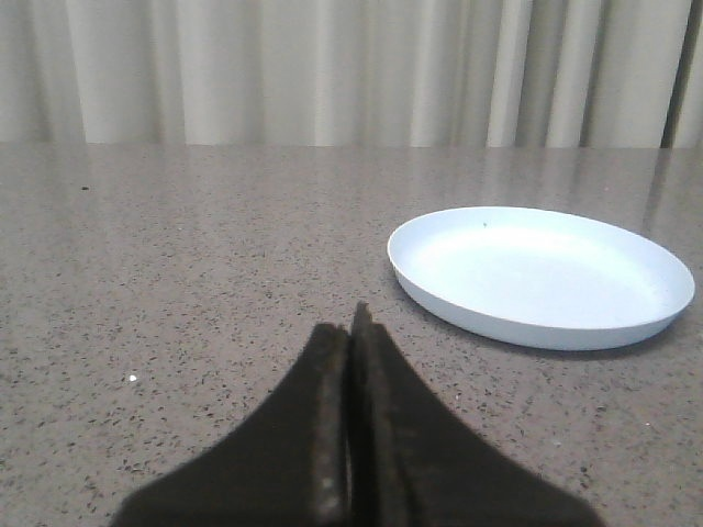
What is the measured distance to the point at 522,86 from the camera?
74.5cm

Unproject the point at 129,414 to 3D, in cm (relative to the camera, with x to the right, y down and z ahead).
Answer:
(-9.6, 7.6, 23.4)

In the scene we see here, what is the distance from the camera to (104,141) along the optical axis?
741 mm

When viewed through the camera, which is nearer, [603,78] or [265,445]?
[265,445]

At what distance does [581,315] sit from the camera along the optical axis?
0.315 meters

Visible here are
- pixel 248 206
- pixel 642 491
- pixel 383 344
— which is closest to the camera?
pixel 383 344

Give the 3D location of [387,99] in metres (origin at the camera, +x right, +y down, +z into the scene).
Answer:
(0.048, -0.195, 0.753)

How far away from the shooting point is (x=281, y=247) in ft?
1.335

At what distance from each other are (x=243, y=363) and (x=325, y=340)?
0.172m

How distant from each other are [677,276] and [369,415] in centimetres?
31.1

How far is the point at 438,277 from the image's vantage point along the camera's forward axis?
0.361 m

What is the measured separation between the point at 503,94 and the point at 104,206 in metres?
0.521

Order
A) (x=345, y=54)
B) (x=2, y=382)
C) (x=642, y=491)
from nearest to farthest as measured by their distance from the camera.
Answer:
(x=642, y=491) → (x=2, y=382) → (x=345, y=54)

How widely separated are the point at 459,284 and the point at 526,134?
1.628 ft

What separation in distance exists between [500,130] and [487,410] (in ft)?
1.898

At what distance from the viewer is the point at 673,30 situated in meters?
0.708

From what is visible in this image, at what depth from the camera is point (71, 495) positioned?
194 mm

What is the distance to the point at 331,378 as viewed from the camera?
3.64 inches

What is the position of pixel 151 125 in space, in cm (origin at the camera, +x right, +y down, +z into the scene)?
(-28.3, -15.9, 76.0)

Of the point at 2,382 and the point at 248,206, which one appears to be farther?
the point at 248,206

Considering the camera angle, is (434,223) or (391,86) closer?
(434,223)

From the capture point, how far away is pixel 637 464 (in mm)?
210
